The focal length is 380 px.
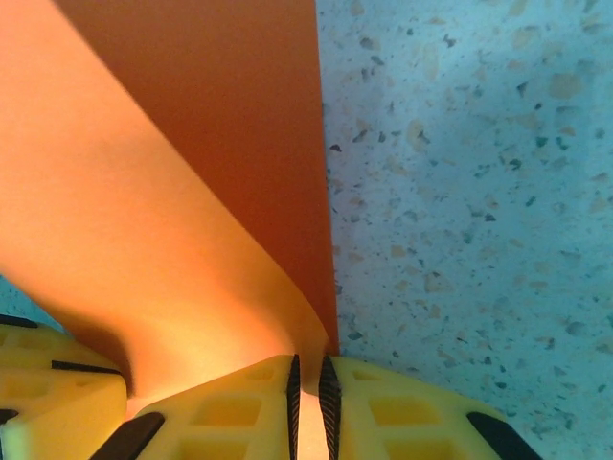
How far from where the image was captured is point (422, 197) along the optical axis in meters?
0.073

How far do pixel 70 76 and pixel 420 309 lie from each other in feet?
0.314

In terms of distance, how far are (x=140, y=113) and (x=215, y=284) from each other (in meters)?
0.044

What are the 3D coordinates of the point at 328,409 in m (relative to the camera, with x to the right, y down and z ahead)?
(0.005, 0.040, 0.084)

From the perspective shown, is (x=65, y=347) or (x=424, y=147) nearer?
(x=424, y=147)

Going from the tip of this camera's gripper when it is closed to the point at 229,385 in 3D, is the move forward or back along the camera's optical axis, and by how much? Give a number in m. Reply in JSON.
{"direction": "back", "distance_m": 0.020}

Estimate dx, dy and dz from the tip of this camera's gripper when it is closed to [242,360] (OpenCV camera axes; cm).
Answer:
(-1.9, 0.0, 0.9)

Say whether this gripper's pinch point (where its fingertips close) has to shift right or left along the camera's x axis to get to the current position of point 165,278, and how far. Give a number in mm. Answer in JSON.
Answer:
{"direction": "left", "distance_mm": 40}

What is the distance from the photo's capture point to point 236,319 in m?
0.097

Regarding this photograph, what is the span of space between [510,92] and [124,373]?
133 millimetres

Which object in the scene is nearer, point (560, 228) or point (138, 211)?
point (560, 228)

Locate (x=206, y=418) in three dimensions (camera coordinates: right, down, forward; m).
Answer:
(-0.019, 0.034, 0.069)

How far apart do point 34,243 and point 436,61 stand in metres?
0.117

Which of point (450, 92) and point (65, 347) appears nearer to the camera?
point (450, 92)

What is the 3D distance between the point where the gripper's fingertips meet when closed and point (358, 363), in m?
0.016

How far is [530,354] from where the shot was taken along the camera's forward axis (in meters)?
0.072

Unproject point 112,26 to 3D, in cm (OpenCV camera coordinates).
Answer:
(-4.2, -4.4, 7.9)

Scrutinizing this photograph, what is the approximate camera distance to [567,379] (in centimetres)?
7.1

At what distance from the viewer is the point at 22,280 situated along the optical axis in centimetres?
12.0

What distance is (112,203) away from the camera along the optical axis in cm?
9.6

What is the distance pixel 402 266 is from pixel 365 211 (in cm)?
1.4

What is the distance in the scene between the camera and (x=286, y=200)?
0.268ft

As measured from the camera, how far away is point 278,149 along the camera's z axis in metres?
0.079

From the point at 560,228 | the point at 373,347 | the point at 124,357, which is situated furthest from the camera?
the point at 124,357

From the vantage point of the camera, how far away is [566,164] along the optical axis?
63 mm

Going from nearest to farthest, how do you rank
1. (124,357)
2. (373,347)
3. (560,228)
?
(560,228) → (373,347) → (124,357)

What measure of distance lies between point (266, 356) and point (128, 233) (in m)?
0.049
